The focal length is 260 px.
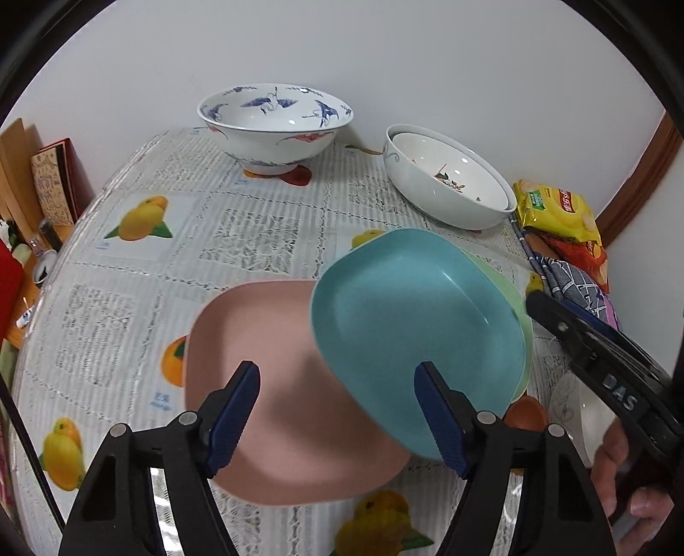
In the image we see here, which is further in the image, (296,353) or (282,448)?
(296,353)

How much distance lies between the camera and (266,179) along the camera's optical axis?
277mm

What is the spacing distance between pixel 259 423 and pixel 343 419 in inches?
2.18

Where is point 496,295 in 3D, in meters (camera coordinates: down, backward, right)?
(-0.002, -0.176, 0.121)

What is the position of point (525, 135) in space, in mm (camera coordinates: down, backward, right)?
(-288, -312, 332)

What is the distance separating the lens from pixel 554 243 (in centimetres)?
35.4

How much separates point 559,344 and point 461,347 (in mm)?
231

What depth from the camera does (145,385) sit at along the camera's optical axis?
14.2cm

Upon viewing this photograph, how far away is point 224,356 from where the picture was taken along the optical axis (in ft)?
0.539

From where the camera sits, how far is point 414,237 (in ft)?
0.618

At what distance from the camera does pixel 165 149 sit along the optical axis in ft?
0.899

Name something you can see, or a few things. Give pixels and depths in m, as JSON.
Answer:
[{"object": "pink plate", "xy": [274, 385], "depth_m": 0.165}, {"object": "blue-patterned bowl", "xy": [274, 124], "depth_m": 0.305}, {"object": "blue plate", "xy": [419, 329], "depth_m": 0.172}]

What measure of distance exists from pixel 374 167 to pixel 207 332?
1.030ft

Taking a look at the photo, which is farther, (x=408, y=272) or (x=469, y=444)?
(x=408, y=272)

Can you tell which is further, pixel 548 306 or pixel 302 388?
pixel 302 388

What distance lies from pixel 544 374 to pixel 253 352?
30.6 centimetres

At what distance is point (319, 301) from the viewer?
0.149 metres

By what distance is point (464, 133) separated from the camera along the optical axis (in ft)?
1.106
